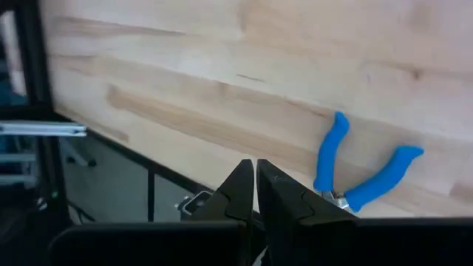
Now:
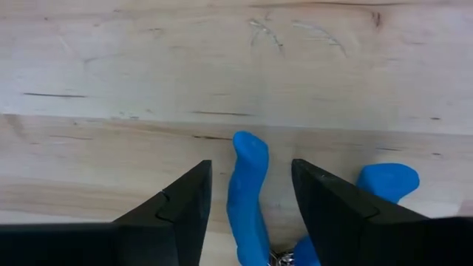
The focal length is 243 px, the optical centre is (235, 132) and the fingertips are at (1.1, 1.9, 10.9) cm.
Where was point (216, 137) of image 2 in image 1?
[324, 115]
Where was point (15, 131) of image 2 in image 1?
[221, 91]
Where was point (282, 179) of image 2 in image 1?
[354, 147]
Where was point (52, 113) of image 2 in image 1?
[245, 86]
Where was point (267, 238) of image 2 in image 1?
[333, 180]
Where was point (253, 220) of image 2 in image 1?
[330, 165]
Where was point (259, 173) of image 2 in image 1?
[342, 134]
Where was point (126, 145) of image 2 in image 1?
[275, 109]
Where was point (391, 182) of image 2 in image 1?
[409, 151]
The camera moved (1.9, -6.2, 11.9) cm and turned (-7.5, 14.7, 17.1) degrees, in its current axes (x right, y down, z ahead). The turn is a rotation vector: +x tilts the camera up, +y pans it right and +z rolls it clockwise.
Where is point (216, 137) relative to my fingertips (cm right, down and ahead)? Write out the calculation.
In image 1: (324, 115)
Lens distortion: small
Without the rotation = (324, 115) rotated by (7.5, -14.7, -17.1) degrees = (247, 69)
Disparity in y = 69 − 137 = -68 px
Pixels from centre = 69 − 132 = -63 px
Depth = (focal length × move down − pixels from centre × move ahead) ÷ disparity = (243 × (-6.2) − (-63) × 11.9) ÷ (-68) = (-1506.6 − (-749.7)) ÷ (-68) = -756.9 ÷ (-68) = 11.1 cm
Right of the camera = (x − centre x) × depth ÷ focal length = (216 − 235) × 11.1 ÷ 243 = -0.9 cm
Down from the camera = (y − centre y) × depth ÷ focal length = (137 − 132) × 11.1 ÷ 243 = 0.2 cm
From the fingertips = (right, down, depth) − fingertips = (-0.9, 0.2, 11.1) − (1.1, 1.9, 10.9) = (-2.0, -1.7, 0.2) cm
Would closing now pinch that exact spot? maybe
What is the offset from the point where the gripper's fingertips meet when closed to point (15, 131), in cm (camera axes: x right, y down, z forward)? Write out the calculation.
In image 1: (221, 91)
Lens distortion: small
Without the rotation = (221, 91) rotated by (7.5, -14.7, -17.1) degrees = (138, 71)
Disparity in x = 138 − 15 = 123 px
Pixels from centre = 138 − 235 = -97 px
Depth = (focal length × move right − pixels from centre × move ahead) ÷ disparity = (243 × 1.9 − (-97) × 11.9) ÷ 123 = (461.7 − (-1154.3)) ÷ 123 = 1616 ÷ 123 = 13.1 cm
Right of the camera = (x − centre x) × depth ÷ focal length = (15 − 235) × 13.1 ÷ 243 = -11.9 cm
Down from the camera = (y − centre y) × depth ÷ focal length = (131 − 132) × 13.1 ÷ 243 = -0.1 cm
From the fingertips = (right, down, depth) − fingertips = (-11.9, -0.1, 13.1) − (1.1, 1.9, 10.9) = (-13.0, -2.0, 2.2) cm
Would closing now pinch that exact spot? no
